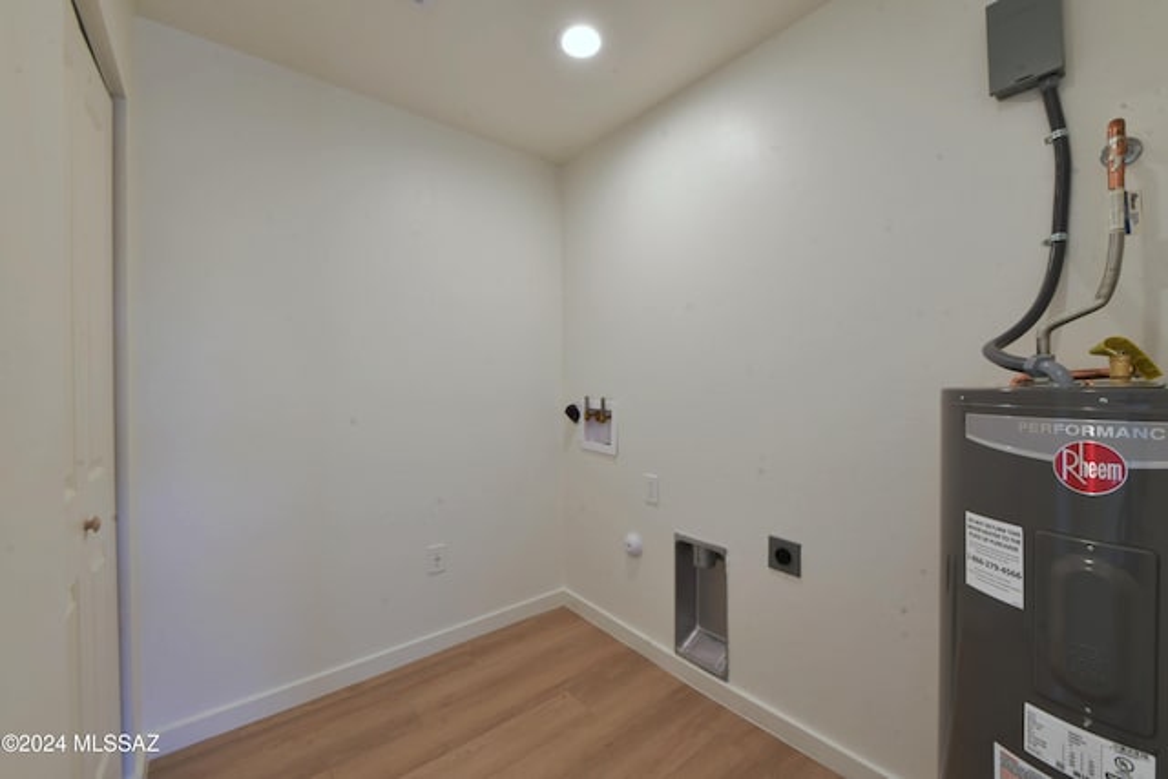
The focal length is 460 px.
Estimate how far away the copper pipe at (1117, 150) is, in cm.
83.7
